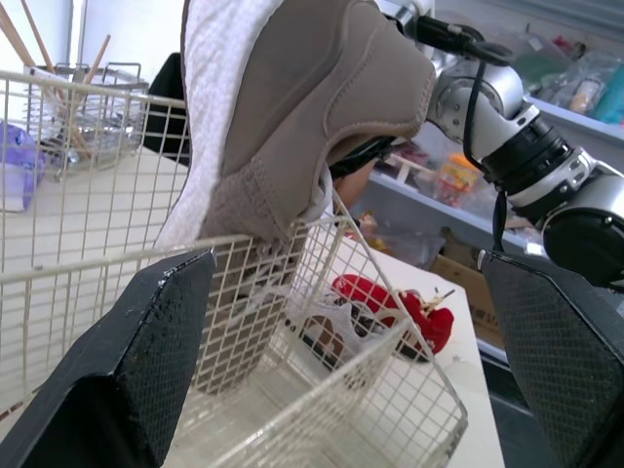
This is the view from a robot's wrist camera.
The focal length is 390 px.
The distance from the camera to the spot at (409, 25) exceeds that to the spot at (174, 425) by 211 millimeters.
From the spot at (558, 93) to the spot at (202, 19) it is 1400 millimeters.
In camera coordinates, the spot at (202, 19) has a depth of 193 millimeters.
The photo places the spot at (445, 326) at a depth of 466 millimeters.
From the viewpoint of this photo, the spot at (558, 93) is 1244 millimeters away.
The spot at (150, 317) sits 64 millimeters from the camera.
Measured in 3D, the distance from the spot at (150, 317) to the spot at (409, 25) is 296 millimeters.
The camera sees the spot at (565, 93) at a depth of 1237 millimeters.
